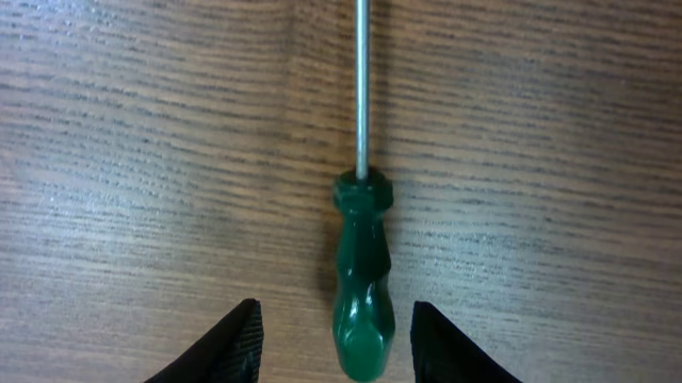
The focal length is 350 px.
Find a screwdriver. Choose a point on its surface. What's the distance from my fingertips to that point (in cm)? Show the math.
Where the fingertips would meet: at (337, 317), depth ~ 9.5 cm
Screwdriver: at (363, 328), depth ~ 10.0 cm
Forward = object depth - fingertip depth = 10.0 - 9.5 = 0.5 cm
Right of the fingertips ~ 0.8 cm
Down from the fingertips ~ 0.5 cm
Straight-line distance = sqrt(forward**2 + right**2 + down**2) = sqrt(0.5**2 + 0.8**2 + 0.5**2) = 1.1 cm
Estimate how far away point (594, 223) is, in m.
0.105
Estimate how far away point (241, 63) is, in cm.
8.3
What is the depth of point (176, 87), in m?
0.085
